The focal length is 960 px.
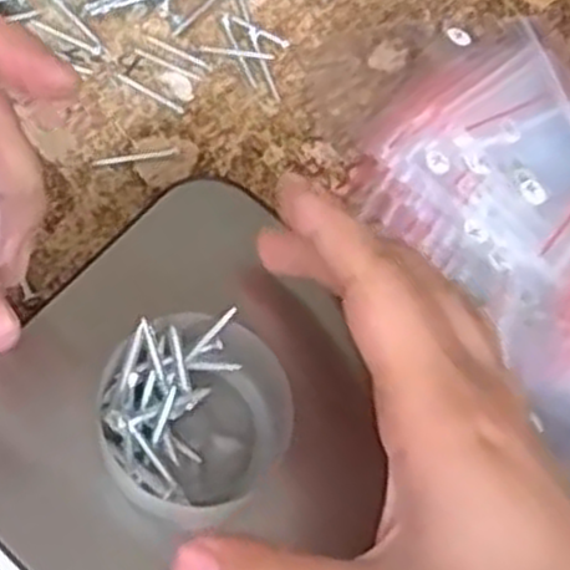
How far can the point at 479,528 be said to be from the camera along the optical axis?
22.9 cm

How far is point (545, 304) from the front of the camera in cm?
37.0

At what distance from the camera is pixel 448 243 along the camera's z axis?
0.373 meters

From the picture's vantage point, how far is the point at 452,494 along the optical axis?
9.15 inches

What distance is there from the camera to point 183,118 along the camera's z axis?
382 mm

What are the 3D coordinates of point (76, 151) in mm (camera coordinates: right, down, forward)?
(-82, -53, 366)

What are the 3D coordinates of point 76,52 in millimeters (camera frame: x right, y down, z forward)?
(-86, -96, 384)

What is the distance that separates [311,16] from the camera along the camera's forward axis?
41.3cm

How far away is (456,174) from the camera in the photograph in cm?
38.0

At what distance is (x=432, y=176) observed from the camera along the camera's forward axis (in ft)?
1.242

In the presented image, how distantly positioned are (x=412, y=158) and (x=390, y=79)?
0.154 ft

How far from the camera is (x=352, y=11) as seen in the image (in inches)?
16.46

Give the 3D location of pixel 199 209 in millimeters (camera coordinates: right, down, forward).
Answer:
(-30, -26, 331)
